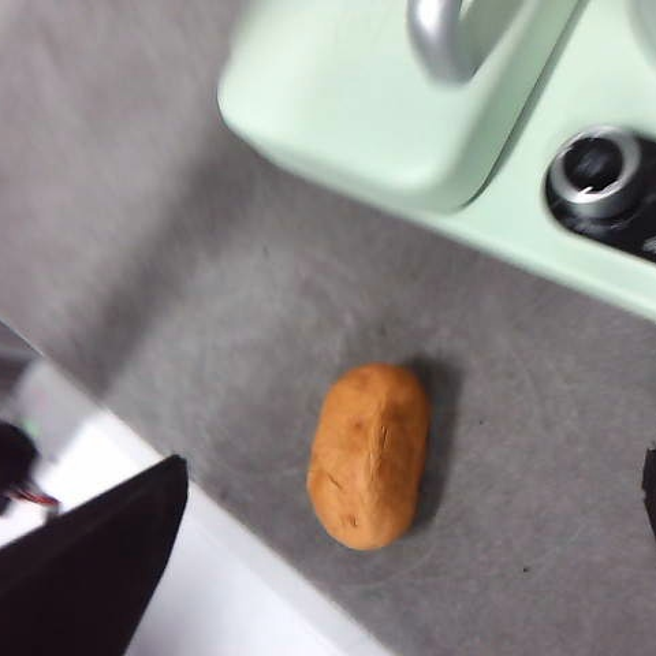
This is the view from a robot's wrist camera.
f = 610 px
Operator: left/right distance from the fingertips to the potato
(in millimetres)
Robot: 21 millimetres left, approximately.
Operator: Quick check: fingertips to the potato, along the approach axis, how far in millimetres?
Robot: The potato: 152 millimetres.
